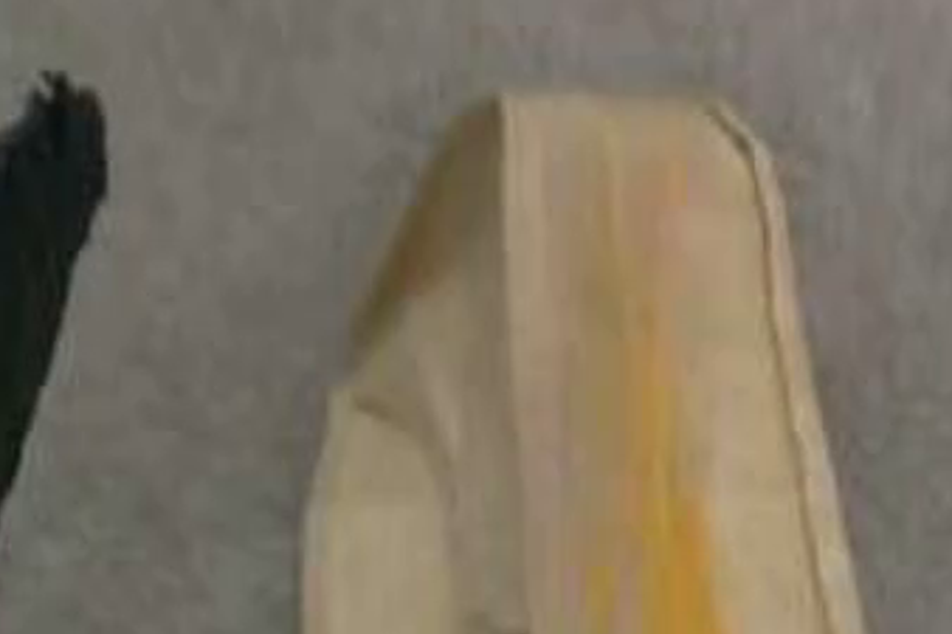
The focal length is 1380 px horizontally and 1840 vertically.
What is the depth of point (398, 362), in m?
0.312
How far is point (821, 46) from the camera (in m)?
0.357
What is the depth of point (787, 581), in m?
0.259
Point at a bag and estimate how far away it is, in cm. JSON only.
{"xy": [601, 593], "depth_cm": 24.3}
